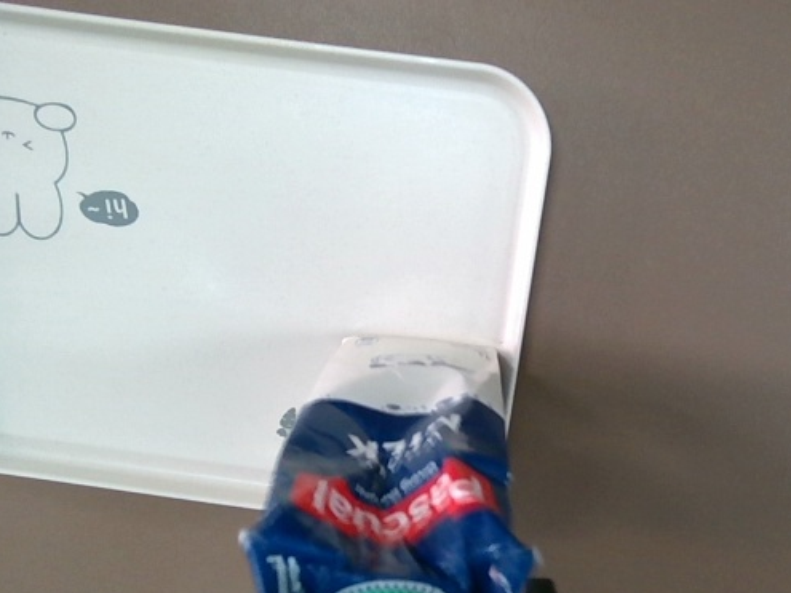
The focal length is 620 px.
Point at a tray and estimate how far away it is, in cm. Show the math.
Position in the image: (184, 208)
Endpoints: (193, 500), (251, 38)
Apparent span = √((251 − 193)² + (500 − 38)²) = 466 px
Real span ≈ 22.4 cm
Depth = focal length × real span ÷ apparent span = 620 × 22.4 ÷ 466 = 29.8 cm
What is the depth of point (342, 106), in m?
0.272
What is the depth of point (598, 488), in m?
0.318
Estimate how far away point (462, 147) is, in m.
0.271
